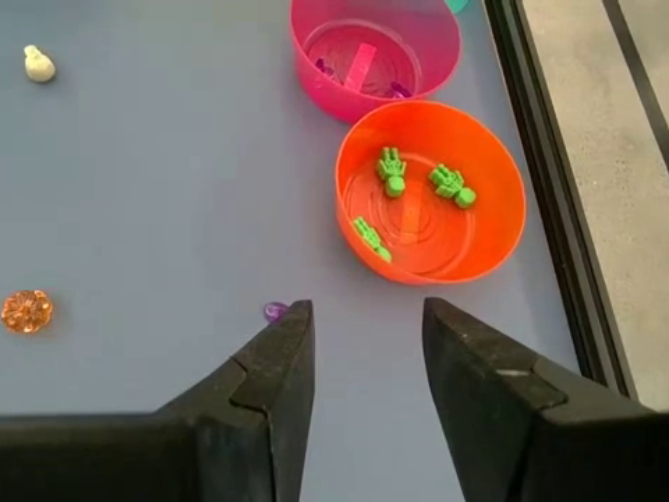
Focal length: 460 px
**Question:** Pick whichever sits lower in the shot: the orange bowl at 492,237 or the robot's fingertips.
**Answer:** the robot's fingertips

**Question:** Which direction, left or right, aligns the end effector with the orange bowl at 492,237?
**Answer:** right

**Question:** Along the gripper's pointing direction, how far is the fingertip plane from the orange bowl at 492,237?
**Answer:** 174 mm

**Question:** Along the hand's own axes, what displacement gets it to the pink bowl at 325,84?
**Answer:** 9 mm left, 52 mm up, 214 mm forward

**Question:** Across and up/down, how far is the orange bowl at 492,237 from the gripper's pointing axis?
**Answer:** 96 mm right, 38 mm down

